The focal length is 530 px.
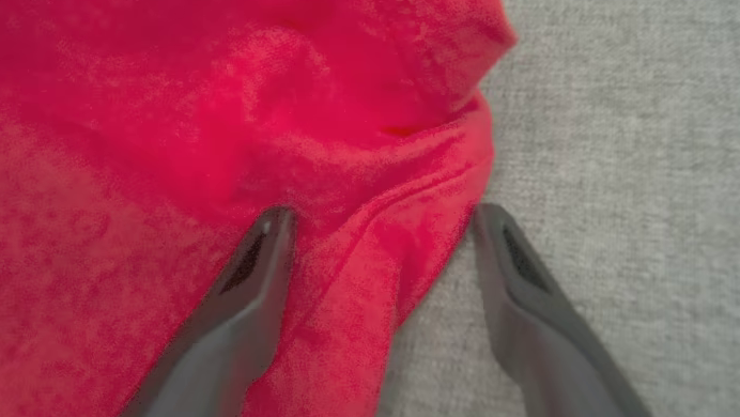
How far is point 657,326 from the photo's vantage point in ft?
0.33

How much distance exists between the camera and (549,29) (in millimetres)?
139

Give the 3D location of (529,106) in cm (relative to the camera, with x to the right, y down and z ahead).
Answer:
(3.9, -2.5, 12.9)

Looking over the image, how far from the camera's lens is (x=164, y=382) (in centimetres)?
6.9

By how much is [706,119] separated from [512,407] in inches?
3.02

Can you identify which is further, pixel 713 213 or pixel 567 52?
pixel 567 52

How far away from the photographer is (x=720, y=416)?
92mm

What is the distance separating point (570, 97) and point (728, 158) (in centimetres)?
3.6

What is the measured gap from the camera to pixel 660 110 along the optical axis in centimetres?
12.0

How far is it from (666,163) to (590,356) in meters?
0.06

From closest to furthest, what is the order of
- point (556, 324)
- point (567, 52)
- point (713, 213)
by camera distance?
point (556, 324), point (713, 213), point (567, 52)

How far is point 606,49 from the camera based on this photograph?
0.13 meters

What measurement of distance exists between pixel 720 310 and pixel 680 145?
37 millimetres

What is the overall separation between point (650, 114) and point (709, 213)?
0.086 feet

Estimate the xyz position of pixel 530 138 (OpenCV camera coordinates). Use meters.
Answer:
(0.038, -0.017, 0.124)

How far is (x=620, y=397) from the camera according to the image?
69 millimetres

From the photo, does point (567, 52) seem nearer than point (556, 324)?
No

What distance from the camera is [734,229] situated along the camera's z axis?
0.345 ft

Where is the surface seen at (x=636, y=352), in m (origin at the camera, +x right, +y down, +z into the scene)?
(0.049, 0.026, 0.099)

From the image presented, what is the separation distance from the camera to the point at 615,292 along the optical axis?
0.10m

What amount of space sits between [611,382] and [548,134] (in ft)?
0.22

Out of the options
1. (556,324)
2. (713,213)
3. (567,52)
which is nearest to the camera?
(556,324)
